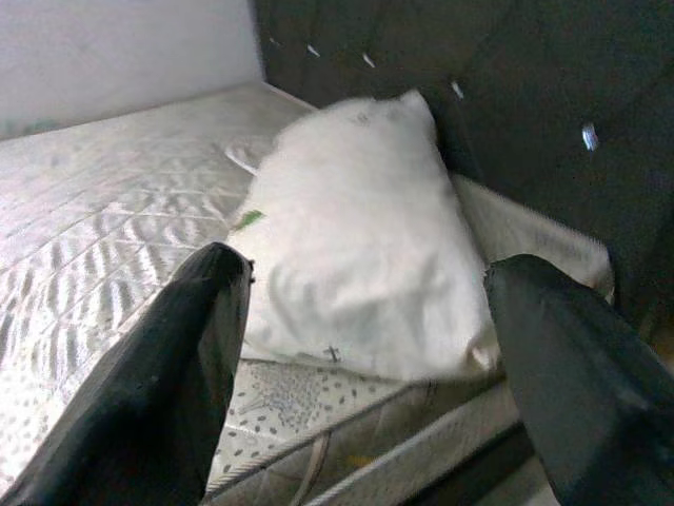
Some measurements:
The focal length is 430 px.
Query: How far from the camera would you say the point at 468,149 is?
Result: around 0.809 m
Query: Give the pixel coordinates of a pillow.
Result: 358,242
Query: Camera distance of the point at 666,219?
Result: around 0.567 m
